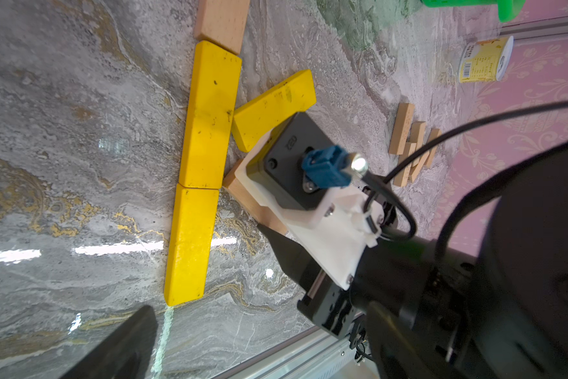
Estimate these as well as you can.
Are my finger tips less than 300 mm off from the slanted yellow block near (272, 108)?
yes

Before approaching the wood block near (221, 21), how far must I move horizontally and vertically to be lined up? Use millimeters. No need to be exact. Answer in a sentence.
Getting the TCP in line with the wood block near (221, 21) takes 26 mm to the left and 116 mm up.

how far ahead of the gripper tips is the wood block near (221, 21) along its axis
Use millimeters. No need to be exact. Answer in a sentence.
The fingertips would draw even with the wood block near (221, 21) after a forward move of 108 mm.

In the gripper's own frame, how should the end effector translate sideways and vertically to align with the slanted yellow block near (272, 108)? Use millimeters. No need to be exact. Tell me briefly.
You'd move 9 mm to the right and 64 mm up.

